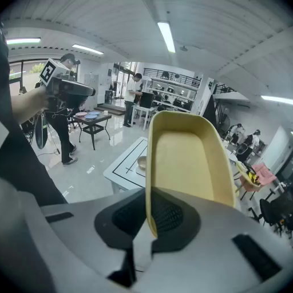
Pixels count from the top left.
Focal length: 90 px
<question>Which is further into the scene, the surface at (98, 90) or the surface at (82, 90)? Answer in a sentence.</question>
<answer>Checking the surface at (98, 90) against the surface at (82, 90), the farther from the camera turns out to be the surface at (98, 90).</answer>
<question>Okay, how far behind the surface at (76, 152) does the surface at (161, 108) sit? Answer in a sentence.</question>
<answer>The surface at (161, 108) sits deeper in the scene than the surface at (76, 152), by 5.3 feet.</answer>
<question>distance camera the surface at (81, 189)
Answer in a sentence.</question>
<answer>The camera sees the surface at (81, 189) at a depth of 3.4 feet.</answer>
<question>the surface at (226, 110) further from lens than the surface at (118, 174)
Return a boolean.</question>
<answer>true</answer>
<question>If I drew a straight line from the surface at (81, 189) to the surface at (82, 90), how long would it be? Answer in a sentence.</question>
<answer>The segment joining the surface at (81, 189) and the surface at (82, 90) has a length of 4.7 feet.</answer>
